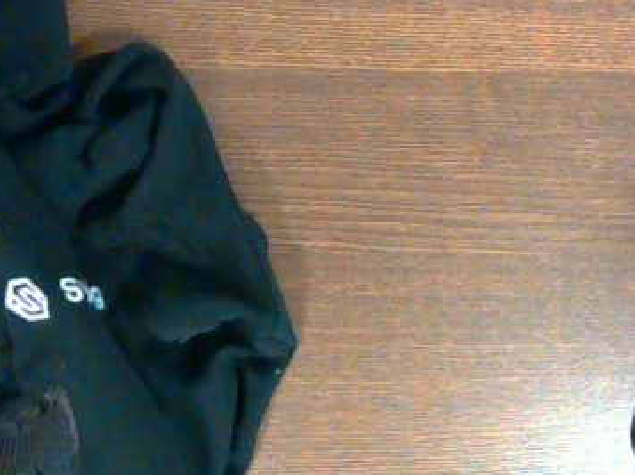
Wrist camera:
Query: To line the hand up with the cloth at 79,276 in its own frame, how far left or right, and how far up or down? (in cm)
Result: It's 12.9 cm left and 7.5 cm down in the gripper's frame.
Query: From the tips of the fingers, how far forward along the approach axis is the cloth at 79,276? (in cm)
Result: Still 15.4 cm.
